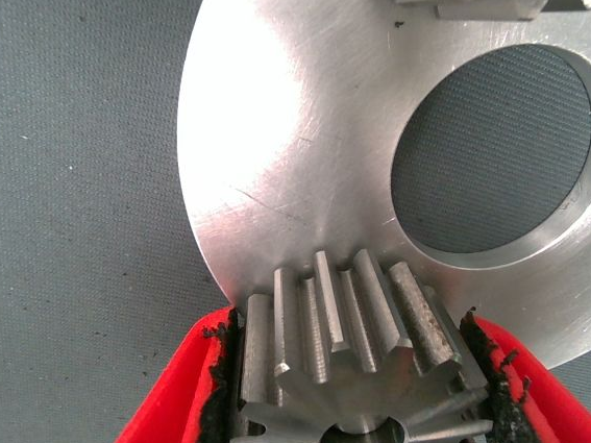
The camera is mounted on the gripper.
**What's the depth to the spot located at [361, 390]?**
0.069m

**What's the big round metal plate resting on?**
It's lying on a dark grey textured mat.

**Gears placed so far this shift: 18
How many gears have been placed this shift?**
18 gears have been placed so far this shift.

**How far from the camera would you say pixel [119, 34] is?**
0.078m

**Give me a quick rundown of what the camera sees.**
Two red fingers with worn black pads are gripping a toothed steel part. Behind it is a smooth silver plate with a curved edge and a big round hole, on a dark grey surface. Part of another metal piece shows at the top edge.

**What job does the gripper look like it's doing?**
Handling a metal gear, probably for assembly

